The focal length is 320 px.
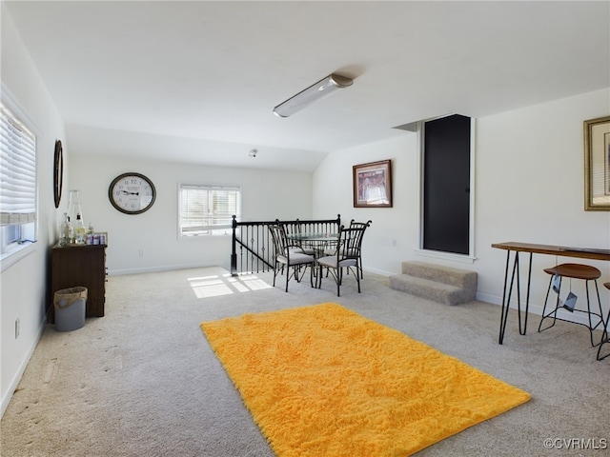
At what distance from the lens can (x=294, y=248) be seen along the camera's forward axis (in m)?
5.32

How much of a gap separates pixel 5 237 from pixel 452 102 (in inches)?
164

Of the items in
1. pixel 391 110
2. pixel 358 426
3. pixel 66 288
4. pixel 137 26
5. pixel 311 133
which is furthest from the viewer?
pixel 311 133

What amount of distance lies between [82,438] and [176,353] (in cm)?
98

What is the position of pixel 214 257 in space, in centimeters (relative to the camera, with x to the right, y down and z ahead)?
(-184, 59, 650)

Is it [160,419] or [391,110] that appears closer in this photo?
[160,419]

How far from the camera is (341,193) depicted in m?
6.64

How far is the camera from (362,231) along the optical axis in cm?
459

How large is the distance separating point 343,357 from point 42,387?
2044 mm

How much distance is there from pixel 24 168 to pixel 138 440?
2.11 metres

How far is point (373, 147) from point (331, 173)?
1354mm

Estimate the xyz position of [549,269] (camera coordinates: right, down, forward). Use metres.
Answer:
(2.23, 0.38, 2.90)

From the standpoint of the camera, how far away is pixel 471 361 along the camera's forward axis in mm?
2463

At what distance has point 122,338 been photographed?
284 centimetres

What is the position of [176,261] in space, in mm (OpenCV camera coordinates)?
(-2458, 630, 6102)

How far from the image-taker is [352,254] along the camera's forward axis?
459 cm

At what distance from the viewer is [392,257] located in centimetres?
551

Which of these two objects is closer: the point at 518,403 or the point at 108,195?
the point at 518,403

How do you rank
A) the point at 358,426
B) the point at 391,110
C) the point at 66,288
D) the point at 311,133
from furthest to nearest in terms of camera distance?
the point at 311,133
the point at 391,110
the point at 66,288
the point at 358,426

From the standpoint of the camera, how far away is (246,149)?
604 cm

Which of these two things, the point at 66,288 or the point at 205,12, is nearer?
the point at 205,12

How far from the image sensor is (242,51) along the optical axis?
93.2 inches

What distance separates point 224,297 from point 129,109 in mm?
2553
